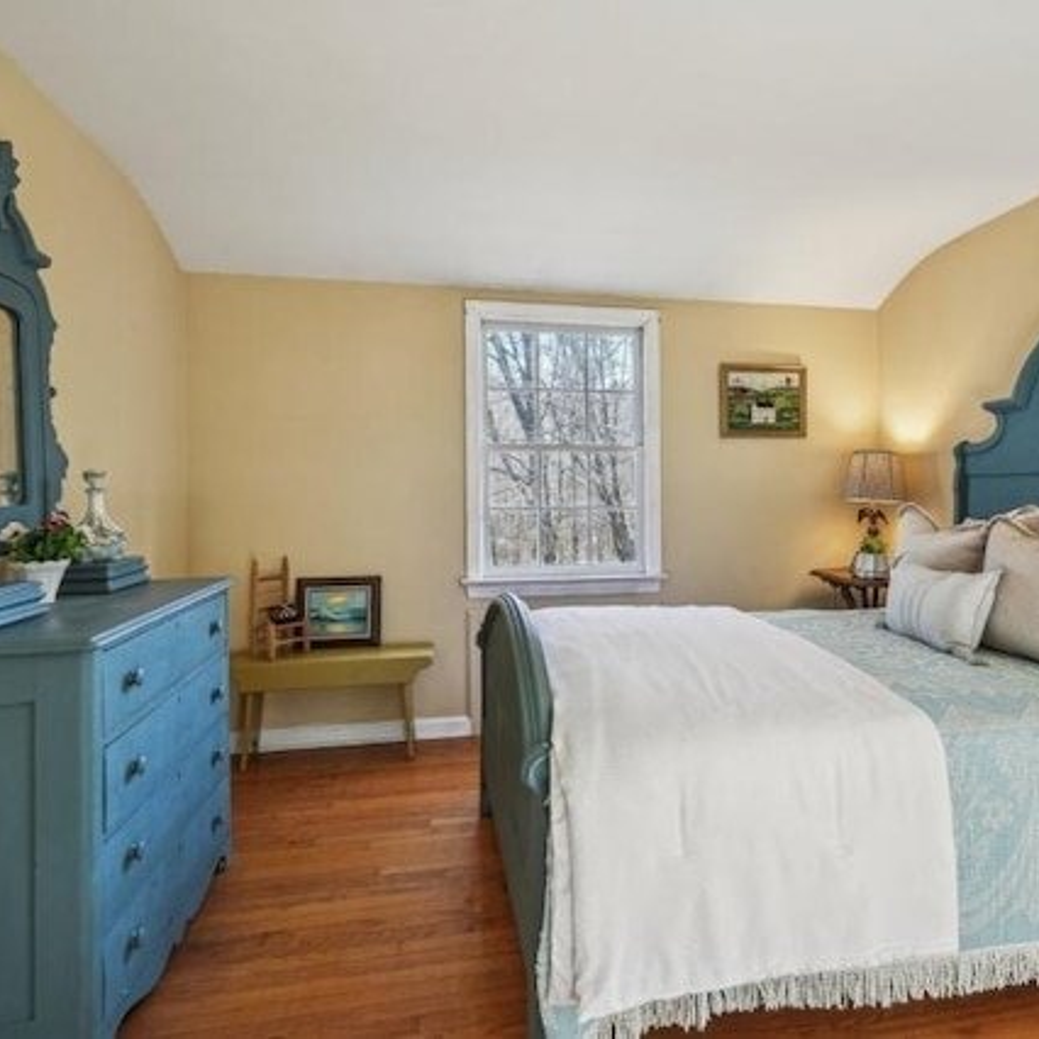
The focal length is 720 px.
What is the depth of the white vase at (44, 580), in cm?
180.9
